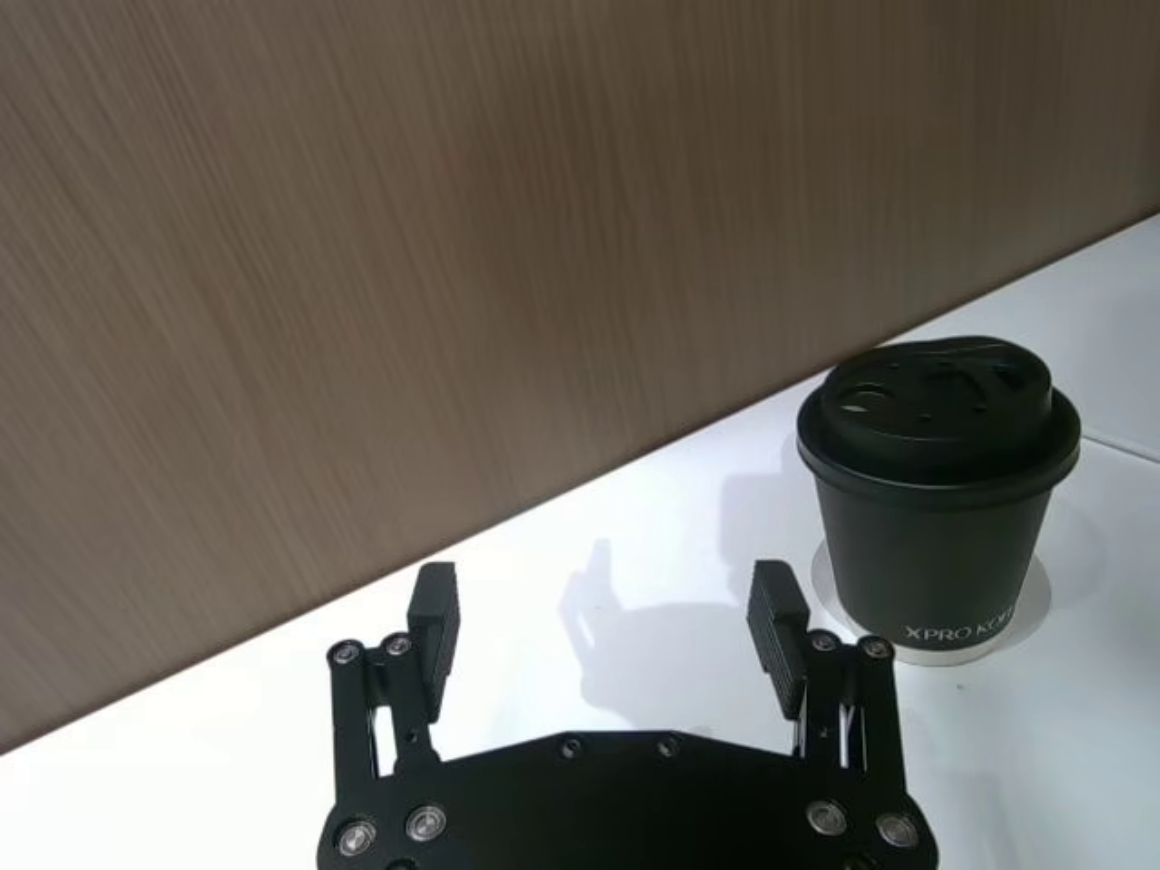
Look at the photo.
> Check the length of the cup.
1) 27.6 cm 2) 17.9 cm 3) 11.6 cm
3) 11.6 cm
